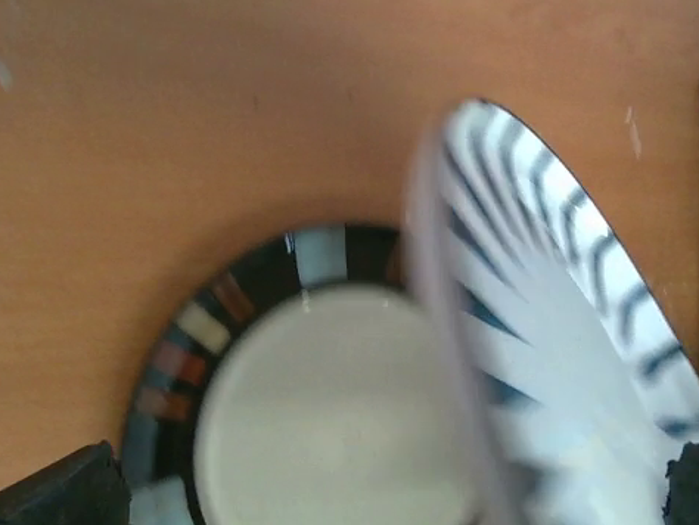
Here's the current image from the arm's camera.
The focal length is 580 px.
Depth reading at point (403, 46)? -> The distance between the lens and point (403, 46) is 0.346 m.
Find which of point (621, 31) and point (183, 229) lies farther from the camera. -> Out of point (621, 31) and point (183, 229), the one further from the camera is point (621, 31).
More than 0.5 m between the camera and point (320, 37)? -> No.
Please tell me the depth of point (687, 151) as seen from the camera. -> The range from the camera to point (687, 151) is 0.434 m.
Please determine how far apart point (320, 37) and point (301, 139) are. -> Point (320, 37) and point (301, 139) sit about 0.061 m from each other.
What distance is point (314, 115) from the camera at? -> Point (314, 115) has a depth from the camera of 0.318 m.
Quick one: depth of point (301, 139)? -> From the viewpoint of this photo, point (301, 139) is 0.314 m away.
